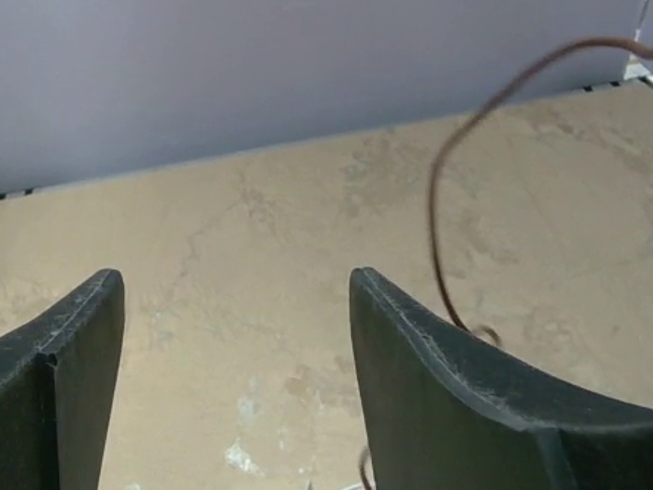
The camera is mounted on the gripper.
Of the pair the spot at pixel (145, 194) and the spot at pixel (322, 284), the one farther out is the spot at pixel (145, 194).
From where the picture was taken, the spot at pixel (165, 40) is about 23.7 in away.
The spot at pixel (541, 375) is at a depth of 3.6 in.
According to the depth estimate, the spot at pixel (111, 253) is 21.7 in from the camera.
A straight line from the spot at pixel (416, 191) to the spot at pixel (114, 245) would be 10.8 in long.
